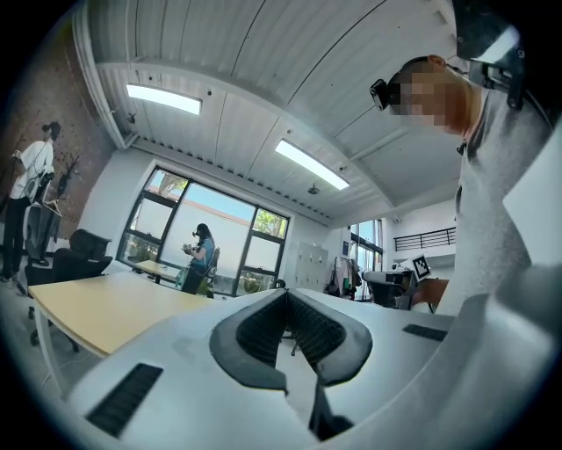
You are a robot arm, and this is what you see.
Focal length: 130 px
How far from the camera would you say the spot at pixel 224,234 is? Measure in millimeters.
The depth is 2863 millimeters.
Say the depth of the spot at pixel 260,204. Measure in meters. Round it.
Looks like 3.27 meters.
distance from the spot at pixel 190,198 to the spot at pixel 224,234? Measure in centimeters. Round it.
Estimated: 114 centimeters.
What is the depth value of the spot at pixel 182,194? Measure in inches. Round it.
97 inches or so.
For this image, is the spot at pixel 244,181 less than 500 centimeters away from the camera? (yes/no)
Yes.
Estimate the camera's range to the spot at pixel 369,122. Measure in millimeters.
The camera is 1216 millimeters from the spot at pixel 369,122.
